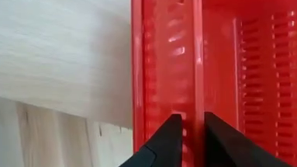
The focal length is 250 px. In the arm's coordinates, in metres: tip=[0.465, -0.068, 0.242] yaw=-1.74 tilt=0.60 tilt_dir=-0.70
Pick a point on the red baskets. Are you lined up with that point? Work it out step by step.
Red baskets: at (226, 57)
Going straight down, the gripper lands at: (135, 121)
Offset right in the image ≈ 0.066 m
Offset up in the image ≈ 0.051 m
Image right, in the arm's axes = (cos(yaw), sin(yaw)) = (cos(-1.74), sin(-1.74)) = (-0.168, -0.986)
Image up, in the arm's axes = (-sin(yaw), cos(yaw)) = (0.986, -0.168)
Move = offset right * image right + offset up * image up = 0.066 * (-0.168, -0.986) + 0.051 * (0.986, -0.168) = (0.039, -0.074) m
Target = tip + move = (0.465, -0.068) + (0.039, -0.074) = (0.504, -0.142) m
Distance to move = sqrt(0.039^2 + (-0.074)^2) = 0.084 m
Lined up (within 0.02 m)? 0.084 >= 0.02, so no
